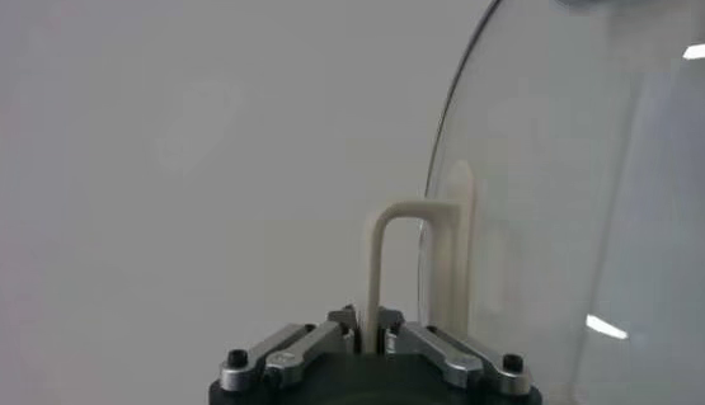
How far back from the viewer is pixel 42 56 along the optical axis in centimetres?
62.9

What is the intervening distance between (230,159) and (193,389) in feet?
1.236

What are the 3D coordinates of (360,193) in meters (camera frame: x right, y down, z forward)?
(0.010, -0.012, 0.602)

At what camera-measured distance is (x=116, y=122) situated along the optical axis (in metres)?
0.630

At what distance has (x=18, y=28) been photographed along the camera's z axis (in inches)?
24.71

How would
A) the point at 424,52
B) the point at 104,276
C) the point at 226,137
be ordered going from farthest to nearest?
the point at 104,276
the point at 226,137
the point at 424,52

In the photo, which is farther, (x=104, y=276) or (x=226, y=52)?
(x=104, y=276)

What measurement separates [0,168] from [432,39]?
699mm

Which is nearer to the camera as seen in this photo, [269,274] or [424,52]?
[424,52]

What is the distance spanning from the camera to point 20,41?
0.630 metres

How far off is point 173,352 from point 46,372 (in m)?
0.242

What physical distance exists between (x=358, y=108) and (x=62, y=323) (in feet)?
1.960

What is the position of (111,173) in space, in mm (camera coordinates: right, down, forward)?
(-373, -45, 639)

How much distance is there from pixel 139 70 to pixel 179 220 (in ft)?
0.751

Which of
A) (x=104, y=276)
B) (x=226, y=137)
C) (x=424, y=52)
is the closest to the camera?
(x=424, y=52)

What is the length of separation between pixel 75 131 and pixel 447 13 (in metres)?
0.578

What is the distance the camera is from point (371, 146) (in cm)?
59.4

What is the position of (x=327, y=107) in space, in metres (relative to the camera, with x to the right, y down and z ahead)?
(-0.036, -0.133, 0.595)

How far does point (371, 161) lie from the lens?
596 millimetres

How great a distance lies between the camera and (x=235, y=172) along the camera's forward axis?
2.028 ft

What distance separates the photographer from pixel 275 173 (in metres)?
0.612

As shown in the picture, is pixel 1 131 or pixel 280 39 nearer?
pixel 280 39

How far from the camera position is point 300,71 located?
1.946ft
